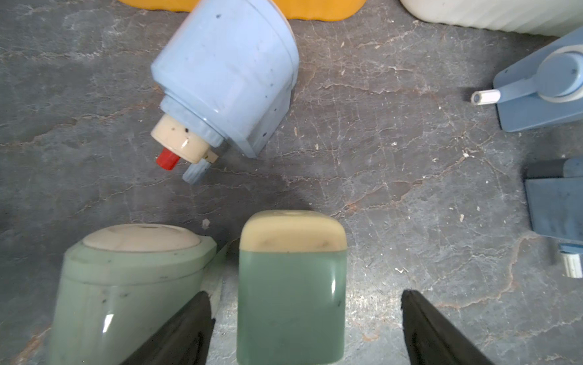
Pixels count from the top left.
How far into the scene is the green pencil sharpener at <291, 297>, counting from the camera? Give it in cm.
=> Approx. 10.3 cm
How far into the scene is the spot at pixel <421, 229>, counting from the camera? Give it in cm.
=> Approx. 19.1 cm
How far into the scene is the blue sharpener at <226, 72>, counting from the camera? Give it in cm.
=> Approx. 9.8 cm
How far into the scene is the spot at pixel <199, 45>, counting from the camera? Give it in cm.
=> Approx. 9.6 cm
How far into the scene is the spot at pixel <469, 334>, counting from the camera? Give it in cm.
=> Approx. 18.8 cm
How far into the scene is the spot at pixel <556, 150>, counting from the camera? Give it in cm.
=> Approx. 20.8 cm
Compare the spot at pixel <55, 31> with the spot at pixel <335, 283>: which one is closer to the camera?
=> The spot at pixel <335, 283>
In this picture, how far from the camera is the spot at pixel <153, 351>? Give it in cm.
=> Approx. 7.0 cm
